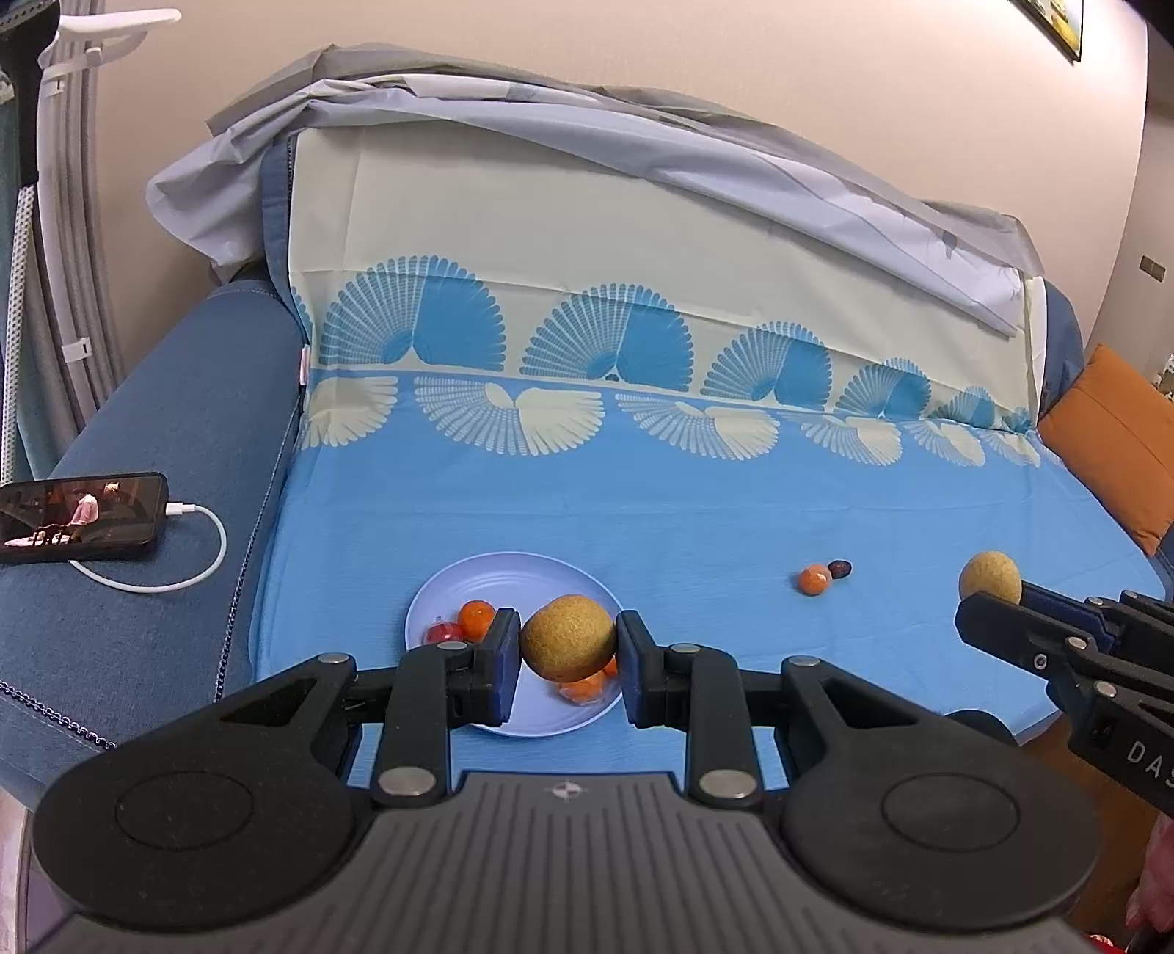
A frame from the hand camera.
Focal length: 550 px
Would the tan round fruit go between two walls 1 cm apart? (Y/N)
N
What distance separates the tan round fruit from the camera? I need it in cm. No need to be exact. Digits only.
13
